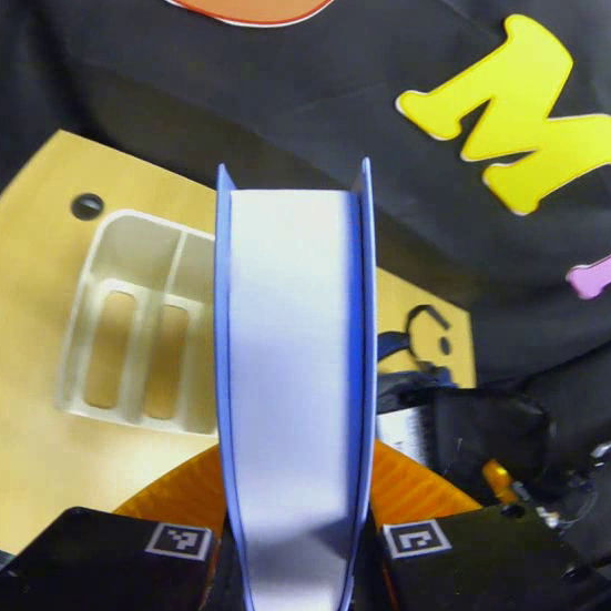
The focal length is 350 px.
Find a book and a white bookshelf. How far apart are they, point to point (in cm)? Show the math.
Book: at (295, 384), depth ~ 9.1 cm
White bookshelf: at (140, 329), depth ~ 45.1 cm
Gap in the image plane ~ 21.3 cm
Depth gap = 45.1 - 9.1 = 36.0 cm
Total distance = sqrt(gap in the image plane**2 + depth gap**2) = sqrt(21.3**2 + 36.0**2) = 41.8 cm
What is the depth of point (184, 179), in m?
0.597
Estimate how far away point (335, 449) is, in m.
0.090
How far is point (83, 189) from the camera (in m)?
0.480
